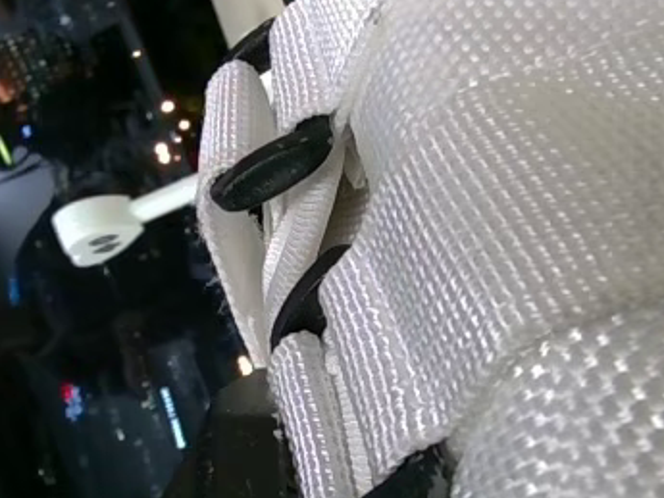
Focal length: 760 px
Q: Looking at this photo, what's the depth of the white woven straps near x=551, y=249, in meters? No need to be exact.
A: about 0.06 m
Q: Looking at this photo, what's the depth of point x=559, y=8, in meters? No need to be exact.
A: about 0.07 m
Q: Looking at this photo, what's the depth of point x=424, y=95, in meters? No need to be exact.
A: about 0.07 m
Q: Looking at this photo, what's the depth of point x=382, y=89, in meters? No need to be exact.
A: about 0.08 m
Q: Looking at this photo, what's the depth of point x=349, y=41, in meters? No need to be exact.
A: about 0.08 m
